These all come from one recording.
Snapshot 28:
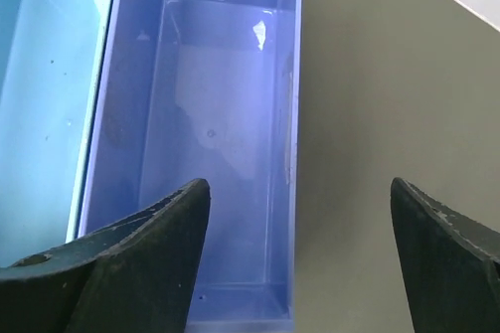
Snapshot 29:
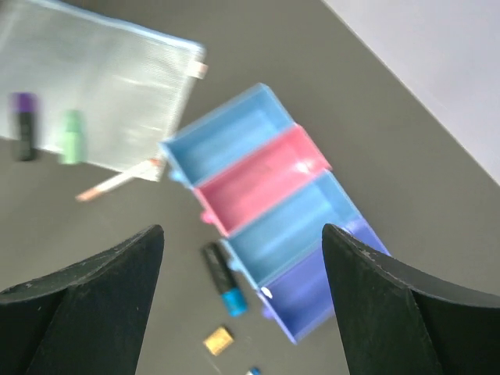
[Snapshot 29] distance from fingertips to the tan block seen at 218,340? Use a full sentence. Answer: The distance separating the tan block seen at 218,340 from the fingertips is 33.4 centimeters.
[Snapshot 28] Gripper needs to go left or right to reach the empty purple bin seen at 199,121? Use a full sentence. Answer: The side of the gripper that the empty purple bin seen at 199,121 is on is the left.
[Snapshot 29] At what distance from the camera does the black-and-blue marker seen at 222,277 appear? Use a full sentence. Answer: The black-and-blue marker seen at 222,277 lies at roughly 43.6 centimeters from the camera.
